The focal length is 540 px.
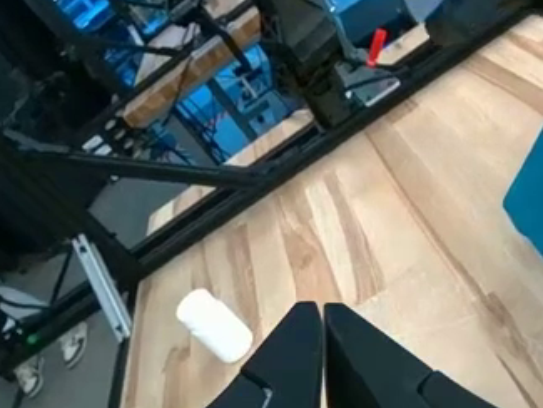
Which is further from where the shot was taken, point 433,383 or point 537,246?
point 537,246

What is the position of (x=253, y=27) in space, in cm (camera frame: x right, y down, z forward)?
(-5.4, -52.1, 165.0)

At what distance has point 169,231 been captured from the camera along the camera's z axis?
79.5 cm

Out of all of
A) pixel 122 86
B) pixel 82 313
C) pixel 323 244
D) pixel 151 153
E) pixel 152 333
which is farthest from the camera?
pixel 122 86

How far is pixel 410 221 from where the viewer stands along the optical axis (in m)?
0.513

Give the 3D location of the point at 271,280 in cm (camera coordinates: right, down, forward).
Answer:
(0.0, 8.2, 57.8)

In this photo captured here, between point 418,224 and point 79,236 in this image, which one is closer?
point 418,224

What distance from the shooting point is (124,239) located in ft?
2.874

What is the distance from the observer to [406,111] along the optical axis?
67.1 cm

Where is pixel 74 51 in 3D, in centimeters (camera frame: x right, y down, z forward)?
(-79.7, -61.6, 224.5)

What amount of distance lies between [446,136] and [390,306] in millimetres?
222

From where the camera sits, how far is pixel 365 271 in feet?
1.635

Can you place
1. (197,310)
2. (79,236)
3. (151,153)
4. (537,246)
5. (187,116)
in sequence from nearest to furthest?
1. (537,246)
2. (197,310)
3. (79,236)
4. (187,116)
5. (151,153)

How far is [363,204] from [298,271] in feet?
0.327

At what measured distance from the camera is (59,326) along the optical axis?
0.804m

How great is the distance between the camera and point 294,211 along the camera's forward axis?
0.657m

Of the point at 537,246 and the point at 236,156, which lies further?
the point at 236,156

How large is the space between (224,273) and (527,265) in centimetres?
35.5

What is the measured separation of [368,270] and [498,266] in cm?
12.3

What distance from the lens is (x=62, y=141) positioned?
1.822 m

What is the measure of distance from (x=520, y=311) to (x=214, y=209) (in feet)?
1.550

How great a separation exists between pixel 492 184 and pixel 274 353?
44.8 centimetres

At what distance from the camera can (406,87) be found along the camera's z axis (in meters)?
0.687
